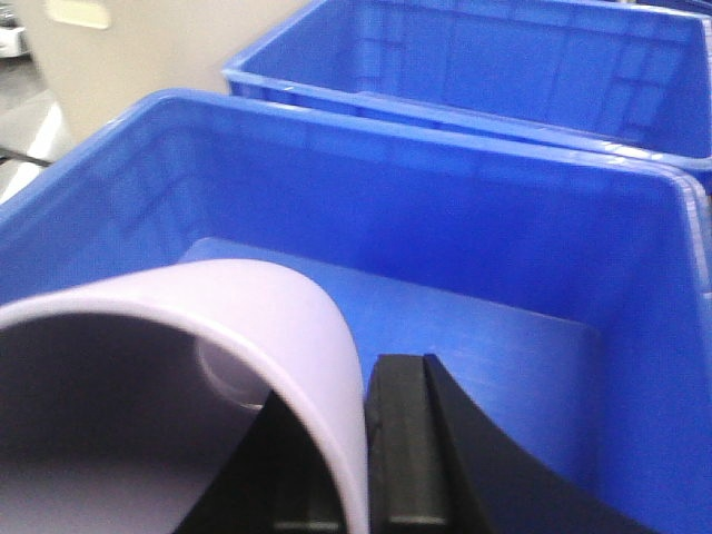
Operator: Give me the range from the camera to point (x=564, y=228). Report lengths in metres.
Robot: 0.414 metres
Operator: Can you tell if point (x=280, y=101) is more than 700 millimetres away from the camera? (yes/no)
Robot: no
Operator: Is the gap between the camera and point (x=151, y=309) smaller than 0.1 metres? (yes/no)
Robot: yes
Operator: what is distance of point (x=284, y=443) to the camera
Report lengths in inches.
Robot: 3.5 inches
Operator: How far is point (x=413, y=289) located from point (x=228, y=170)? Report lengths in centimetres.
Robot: 19.7 centimetres
